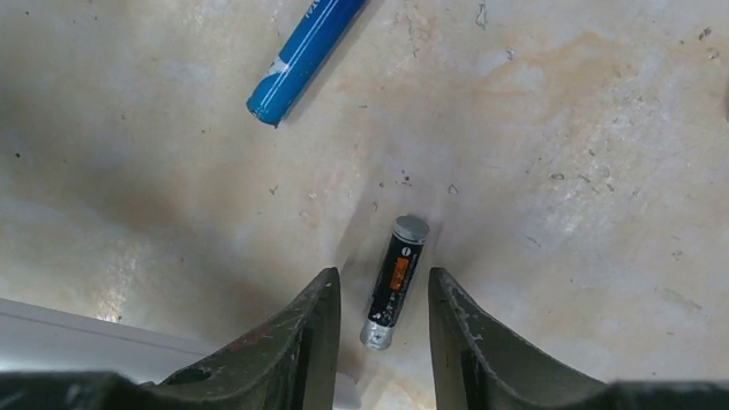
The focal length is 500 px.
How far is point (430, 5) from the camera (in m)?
0.126
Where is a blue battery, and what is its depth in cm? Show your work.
Position in the image: (307, 45)
Endpoints: (290, 37), (324, 62)
Span in pixels = sqrt((324 - 290)**2 + (62 - 37)**2) = 42 px
True span ~ 1.0 cm
Distance from the camera = focal length * true span / span in pixels = 500 * 1.0 / 42 = 11.9 cm
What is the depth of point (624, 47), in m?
0.124
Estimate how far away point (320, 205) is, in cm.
14.8
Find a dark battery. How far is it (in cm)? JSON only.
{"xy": [400, 260], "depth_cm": 14.0}
